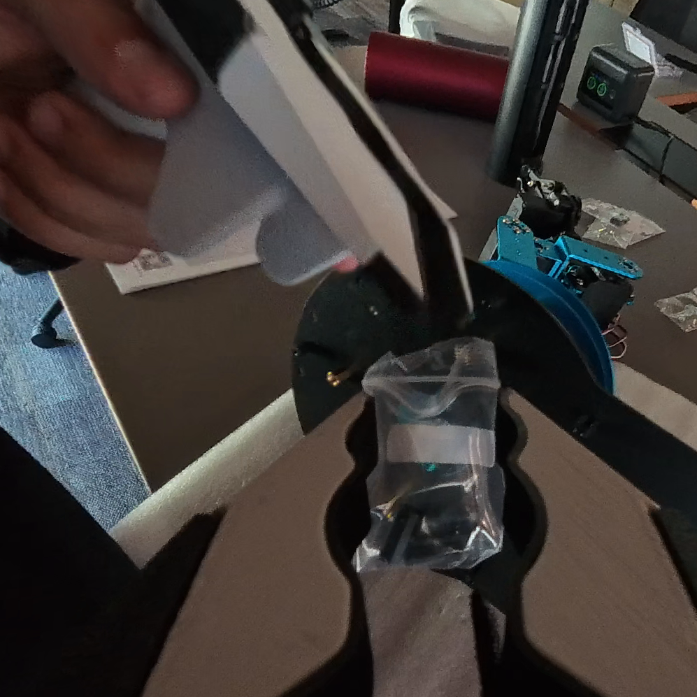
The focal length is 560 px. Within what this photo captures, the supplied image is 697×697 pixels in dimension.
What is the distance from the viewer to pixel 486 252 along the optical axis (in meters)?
0.388

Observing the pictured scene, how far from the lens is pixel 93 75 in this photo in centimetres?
16.8

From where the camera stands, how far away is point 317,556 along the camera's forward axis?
8.2cm

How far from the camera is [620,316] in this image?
438mm

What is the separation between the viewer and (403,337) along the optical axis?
0.769ft

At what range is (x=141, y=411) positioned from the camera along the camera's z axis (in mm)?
355

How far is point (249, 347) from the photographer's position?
0.396 m
